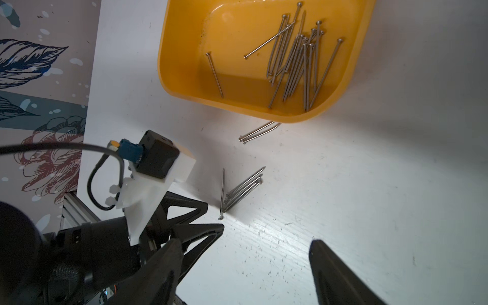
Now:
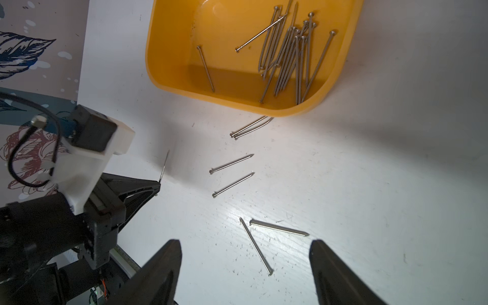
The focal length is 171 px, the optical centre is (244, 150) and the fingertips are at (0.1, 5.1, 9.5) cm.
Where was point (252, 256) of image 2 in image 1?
[261, 258]
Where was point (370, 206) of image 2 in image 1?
[378, 209]
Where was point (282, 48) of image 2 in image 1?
[290, 55]
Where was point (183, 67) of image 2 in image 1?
[193, 74]
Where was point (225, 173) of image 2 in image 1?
[234, 176]
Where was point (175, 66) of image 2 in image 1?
[185, 72]
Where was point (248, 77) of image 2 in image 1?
[257, 83]
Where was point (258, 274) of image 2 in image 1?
[267, 275]
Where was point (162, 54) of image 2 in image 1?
[174, 62]
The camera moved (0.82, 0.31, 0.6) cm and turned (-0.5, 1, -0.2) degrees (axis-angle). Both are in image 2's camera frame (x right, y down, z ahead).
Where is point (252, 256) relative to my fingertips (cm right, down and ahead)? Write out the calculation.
Match in image 1: (261, 258)
Lens distortion: small
Without the rotation = (261, 258) rotated by (0.5, -1, 0.2) degrees = (258, 256)
Parallax in x = 258 - 252 = 6 px, too small to triangulate
Estimated depth ~ 23.1 cm
Right of the camera ~ 1.2 cm
Down from the camera ~ 13.4 cm
Offset = (right, down, depth) - fingertips = (1.2, 13.4, 23.1) - (0.1, 5.1, 9.5) = (1.1, 8.3, 13.6) cm
If I closed now, would that point be between the fingertips? no
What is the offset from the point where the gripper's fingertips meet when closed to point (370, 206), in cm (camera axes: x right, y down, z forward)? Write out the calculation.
Match in image 1: (378, 209)
Lens distortion: small
Without the rotation = (378, 209) rotated by (0.5, -1, 0.2) degrees = (373, 207)
Parallax in x = 373 - 370 = 3 px, too small to triangulate
Estimated depth ~ 17.4 cm
Right of the camera ~ 12.8 cm
Down from the camera ~ 5.3 cm
Offset = (right, down, depth) - fingertips = (12.8, 5.3, 17.4) - (0.1, 5.1, 9.5) = (12.7, 0.2, 7.9) cm
If I closed now, would that point be between the fingertips? no
